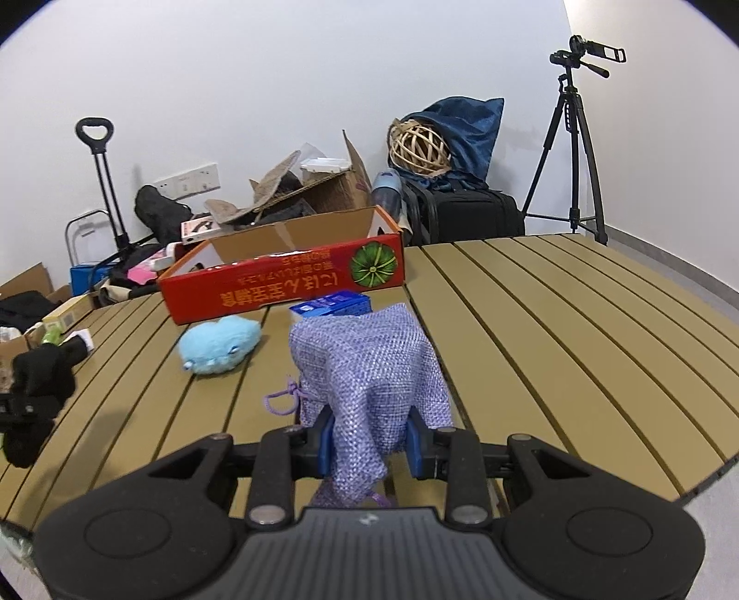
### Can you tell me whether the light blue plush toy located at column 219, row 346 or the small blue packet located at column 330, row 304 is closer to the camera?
the light blue plush toy

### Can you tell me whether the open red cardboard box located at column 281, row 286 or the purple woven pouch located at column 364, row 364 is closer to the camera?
the purple woven pouch

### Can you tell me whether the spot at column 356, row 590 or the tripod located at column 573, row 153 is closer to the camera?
the spot at column 356, row 590

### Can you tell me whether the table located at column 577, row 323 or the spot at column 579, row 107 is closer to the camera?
the table located at column 577, row 323

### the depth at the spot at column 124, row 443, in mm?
~233 millimetres

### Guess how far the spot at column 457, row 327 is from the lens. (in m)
~0.339 metres

